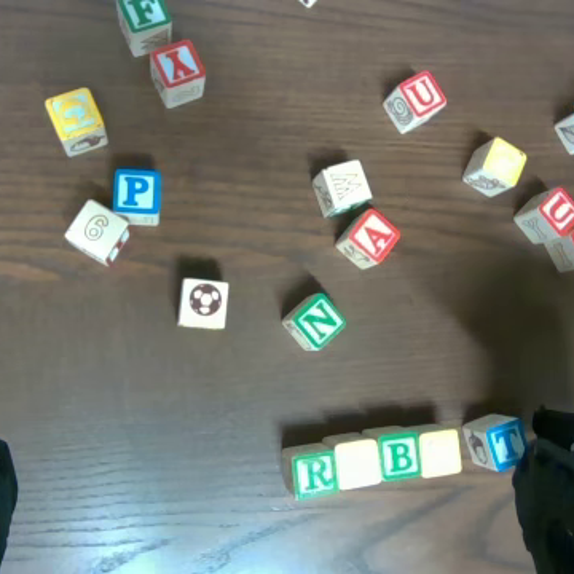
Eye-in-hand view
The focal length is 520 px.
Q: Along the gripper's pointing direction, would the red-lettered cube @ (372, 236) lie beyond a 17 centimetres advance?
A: Yes
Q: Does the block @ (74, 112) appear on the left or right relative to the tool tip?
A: left
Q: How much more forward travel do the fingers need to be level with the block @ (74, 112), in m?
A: 0.284
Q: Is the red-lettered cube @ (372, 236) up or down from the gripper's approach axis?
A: down
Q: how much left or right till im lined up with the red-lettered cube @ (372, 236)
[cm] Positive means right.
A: 7.9
